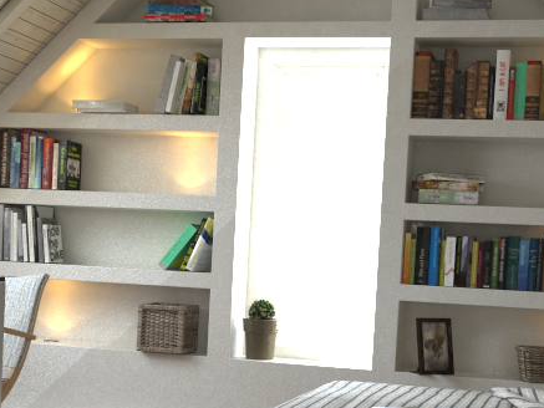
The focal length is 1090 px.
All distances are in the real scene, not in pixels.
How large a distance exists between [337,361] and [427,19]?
1438 millimetres

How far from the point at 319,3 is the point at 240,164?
76 cm

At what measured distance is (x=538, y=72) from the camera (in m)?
4.29

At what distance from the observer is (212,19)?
15.5 ft

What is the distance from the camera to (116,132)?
483 cm

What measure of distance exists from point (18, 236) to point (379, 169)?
5.25ft

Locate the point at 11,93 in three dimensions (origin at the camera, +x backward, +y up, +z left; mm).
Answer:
(-4841, 477, 1137)

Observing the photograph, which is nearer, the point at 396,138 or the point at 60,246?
the point at 396,138

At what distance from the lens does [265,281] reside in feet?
15.7

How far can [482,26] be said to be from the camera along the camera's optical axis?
4.32 meters

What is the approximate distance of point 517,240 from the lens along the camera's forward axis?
428cm

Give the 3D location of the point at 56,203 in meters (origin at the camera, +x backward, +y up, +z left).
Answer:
(-4.76, 0.00, 0.93)

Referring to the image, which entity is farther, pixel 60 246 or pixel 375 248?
pixel 60 246

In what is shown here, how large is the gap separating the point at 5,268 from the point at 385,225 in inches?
66.6

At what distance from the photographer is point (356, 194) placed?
4.78 metres

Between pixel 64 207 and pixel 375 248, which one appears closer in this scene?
pixel 375 248

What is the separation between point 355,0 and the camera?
467 centimetres

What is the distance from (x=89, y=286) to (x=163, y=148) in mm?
708

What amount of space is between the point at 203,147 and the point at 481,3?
1313 mm

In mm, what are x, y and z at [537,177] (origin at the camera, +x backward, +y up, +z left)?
(-4424, 103, -1061)

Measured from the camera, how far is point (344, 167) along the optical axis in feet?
15.7
